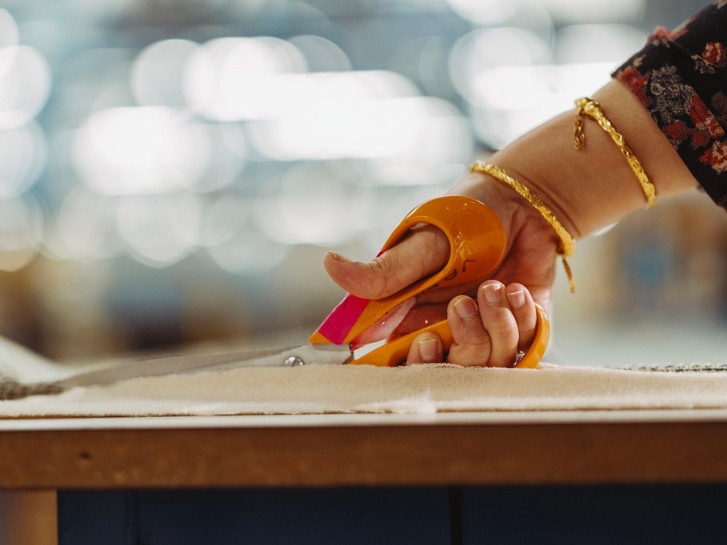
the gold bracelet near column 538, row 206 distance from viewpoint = 35.9 centimetres.
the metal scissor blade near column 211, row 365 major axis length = 12.1 centimetres.
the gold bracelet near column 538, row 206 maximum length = 7.4 centimetres.
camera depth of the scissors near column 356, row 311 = 32.7 centimetres.
